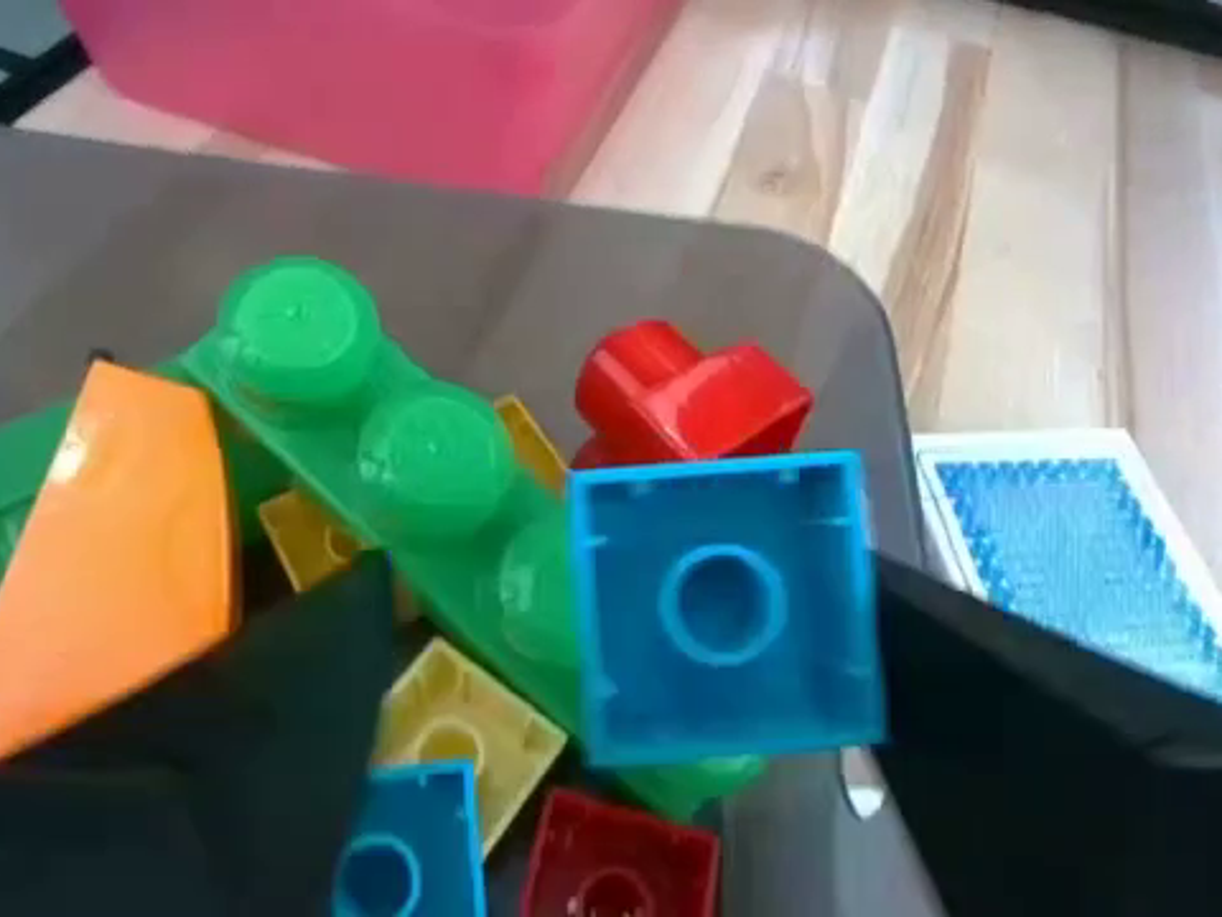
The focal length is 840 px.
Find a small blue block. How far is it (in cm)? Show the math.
Location: (721, 556)
Endpoints: (714, 462), (736, 752)
Size in pixels = sqrt((736 - 714)^2 + (752 - 462)^2) = 291 px
True size: about 3.3 cm
Distance = focal length * true size / size in pixels = 840 * 3.3 / 291 = 9.5 cm
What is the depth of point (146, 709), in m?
0.066
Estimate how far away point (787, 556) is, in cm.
9.8
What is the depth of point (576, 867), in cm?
14.2
